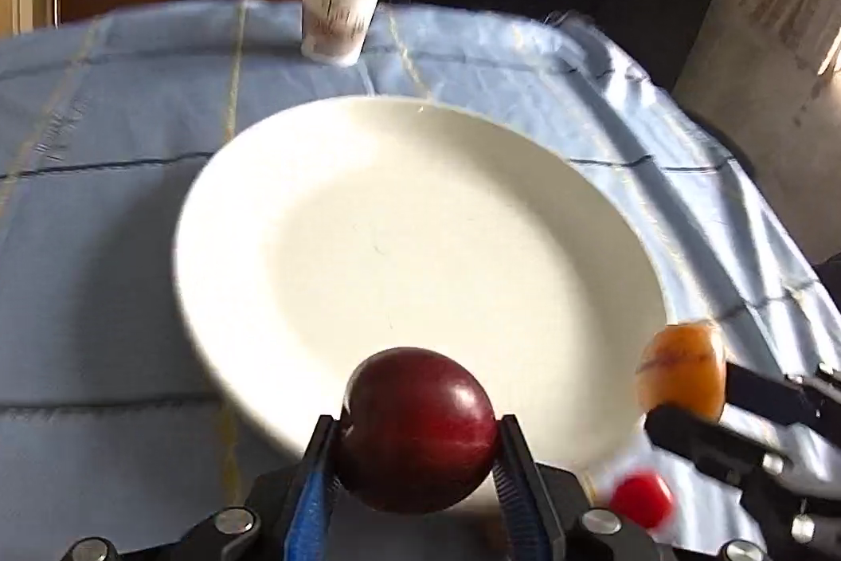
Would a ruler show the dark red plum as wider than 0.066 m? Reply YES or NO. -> NO
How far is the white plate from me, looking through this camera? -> That's 0.263 m.
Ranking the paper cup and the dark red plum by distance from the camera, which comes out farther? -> The paper cup, I'd say.
